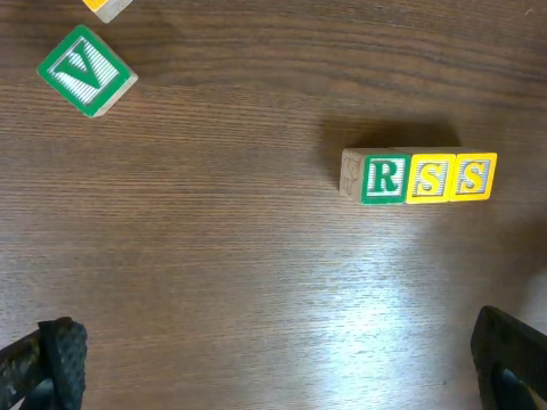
**Question:** Depth reading at point [217, 181]?
**Answer:** 227 mm

**Question:** Range to point [287, 251]?
**Answer:** 252 mm

**Question:** Is it point [498, 66] or point [260, 63] that's farther from the camera?
**Answer:** point [498, 66]

**Question:** need distance point [260, 63] to point [217, 181]
**Answer:** 74 mm

**Question:** How far from point [287, 251] is point [498, 66]?
**Answer:** 190 mm

**Question:** Check which of point [26, 98] and point [145, 363] is farther from the camera.
**Answer:** point [145, 363]

**Question:** Estimate depth: point [421, 59].
**Answer:** 237 mm

**Question:** How far is point [145, 363] to point [26, 98]?
**Answer:** 180 mm

